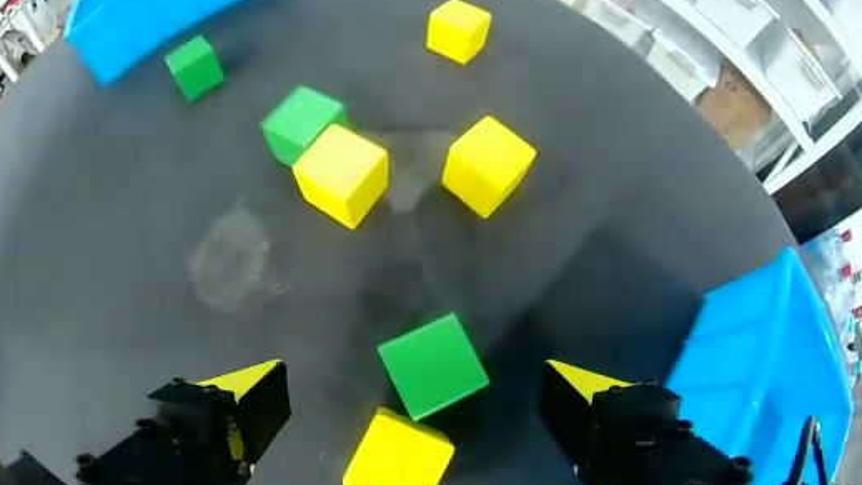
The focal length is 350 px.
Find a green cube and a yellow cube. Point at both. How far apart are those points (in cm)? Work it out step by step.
Green cube: at (435, 367), depth ~ 11.3 cm
Yellow cube: at (396, 460), depth ~ 9.9 cm
Offset across the image ~ 3.2 cm
Depth offset = 11.3 - 9.9 = 1.4 cm
Straight-line distance = sqrt(offset across the image**2 + depth offset**2) = sqrt(3.2**2 + 1.4**2) = 3.5 cm
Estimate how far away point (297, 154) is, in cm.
15.2
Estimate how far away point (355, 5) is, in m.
0.23
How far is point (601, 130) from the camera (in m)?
0.20
